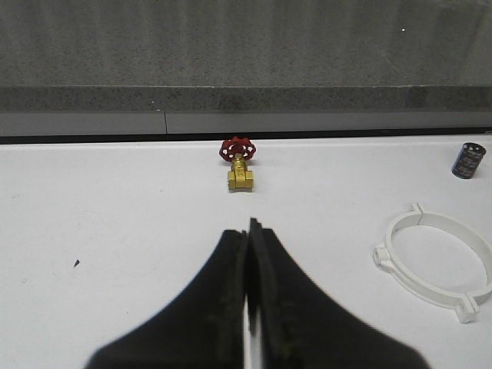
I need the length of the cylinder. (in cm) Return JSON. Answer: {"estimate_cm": 5.3}
